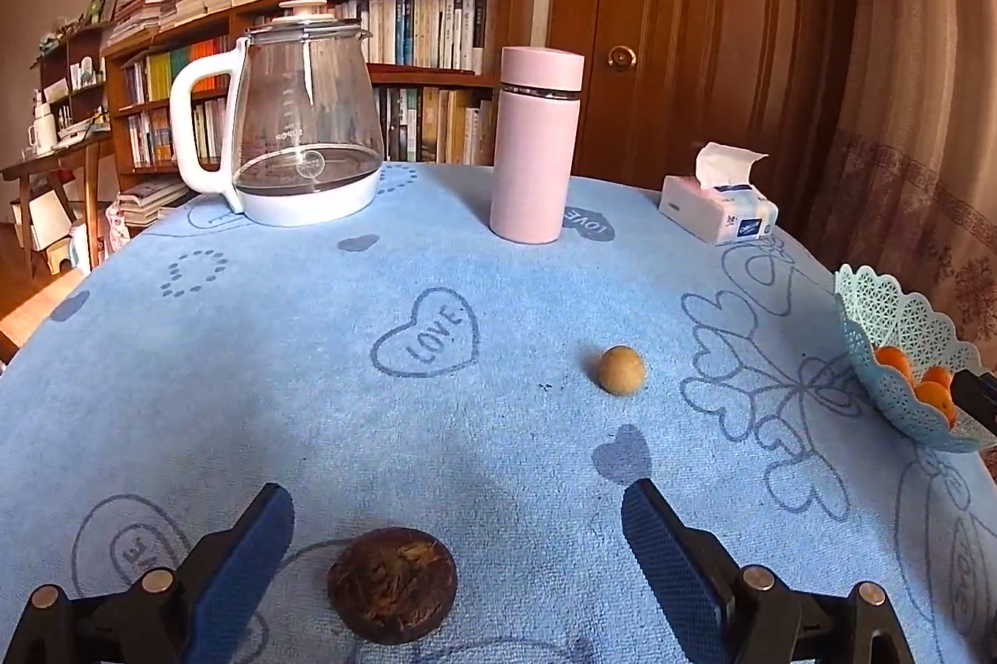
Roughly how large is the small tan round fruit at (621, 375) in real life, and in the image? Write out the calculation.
Actual size: about 2.6 cm
Edges: (621, 346), (621, 396)
Size in the image = 396 - 346 = 50 px
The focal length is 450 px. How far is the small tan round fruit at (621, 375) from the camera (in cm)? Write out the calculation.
Distance from the camera = focal length * actual size / size in the image = 450 * 2.6 / 50 = 23.4 cm
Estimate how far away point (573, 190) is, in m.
0.48
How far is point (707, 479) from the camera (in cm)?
19.0
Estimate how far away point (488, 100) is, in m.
0.94
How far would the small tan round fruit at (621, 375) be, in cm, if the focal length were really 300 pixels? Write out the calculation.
Distance from the camera = focal length * actual size / size in the image = 300 * 2.6 / 50 = 15.6 cm
